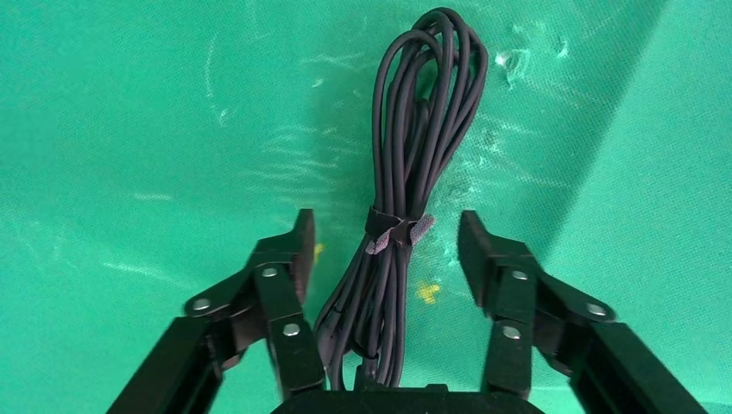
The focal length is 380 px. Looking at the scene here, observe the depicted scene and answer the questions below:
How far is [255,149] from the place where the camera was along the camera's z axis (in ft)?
0.596

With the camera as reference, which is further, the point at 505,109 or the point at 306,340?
the point at 505,109

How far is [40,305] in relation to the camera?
20.5 cm

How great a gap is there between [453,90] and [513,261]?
0.075 metres

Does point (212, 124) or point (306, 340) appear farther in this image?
point (212, 124)

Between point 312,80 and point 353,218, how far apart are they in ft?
0.223

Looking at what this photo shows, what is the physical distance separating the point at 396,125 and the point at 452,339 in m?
0.116

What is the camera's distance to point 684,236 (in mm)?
180

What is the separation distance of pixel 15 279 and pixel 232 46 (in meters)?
0.174

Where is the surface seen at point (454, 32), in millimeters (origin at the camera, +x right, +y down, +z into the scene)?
(37, -76, 159)

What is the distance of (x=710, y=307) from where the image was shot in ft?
0.613

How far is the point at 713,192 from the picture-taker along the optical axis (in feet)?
0.577

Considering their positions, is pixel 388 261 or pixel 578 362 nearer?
pixel 578 362

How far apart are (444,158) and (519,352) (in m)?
0.094

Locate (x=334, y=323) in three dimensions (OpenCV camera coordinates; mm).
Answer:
(-16, 54, 180)

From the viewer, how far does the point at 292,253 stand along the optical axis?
129mm

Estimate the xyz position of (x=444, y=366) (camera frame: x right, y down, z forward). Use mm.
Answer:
(42, 84, 201)

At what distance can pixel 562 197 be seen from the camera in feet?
0.588

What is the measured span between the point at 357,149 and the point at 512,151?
0.073 metres

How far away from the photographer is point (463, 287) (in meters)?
0.191

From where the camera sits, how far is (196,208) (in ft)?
0.620
